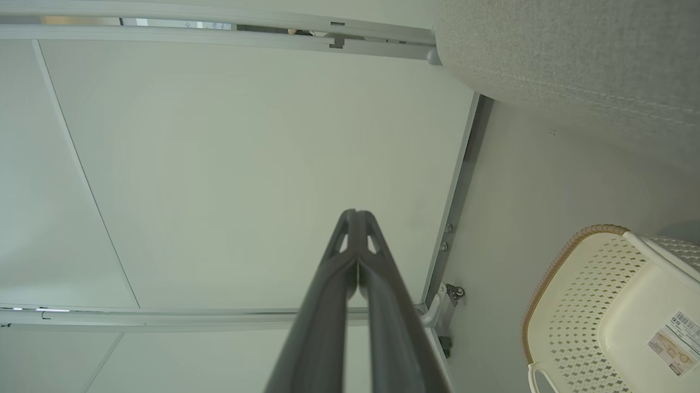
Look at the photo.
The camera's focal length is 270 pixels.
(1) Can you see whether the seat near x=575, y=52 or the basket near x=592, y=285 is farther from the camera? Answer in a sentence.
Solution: Of the seat near x=575, y=52 and the basket near x=592, y=285, the camera is farther from the basket.
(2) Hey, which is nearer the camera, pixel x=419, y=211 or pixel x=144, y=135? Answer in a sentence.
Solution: Of pixel x=419, y=211 and pixel x=144, y=135, the shallower in depth is pixel x=144, y=135.
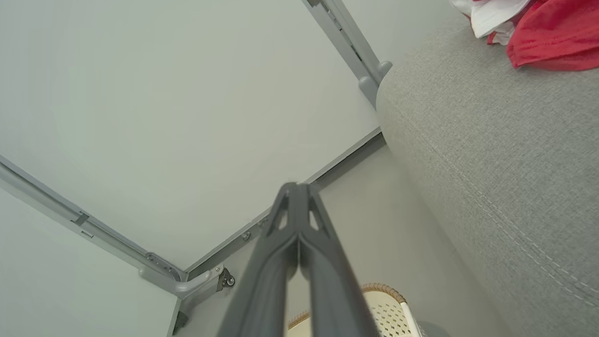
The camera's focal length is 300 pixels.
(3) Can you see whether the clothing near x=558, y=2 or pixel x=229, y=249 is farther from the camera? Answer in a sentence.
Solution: Of the clothing near x=558, y=2 and pixel x=229, y=249, the camera is farther from pixel x=229, y=249.
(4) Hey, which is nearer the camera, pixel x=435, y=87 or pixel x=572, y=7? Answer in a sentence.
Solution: Of pixel x=435, y=87 and pixel x=572, y=7, the shallower in depth is pixel x=572, y=7.
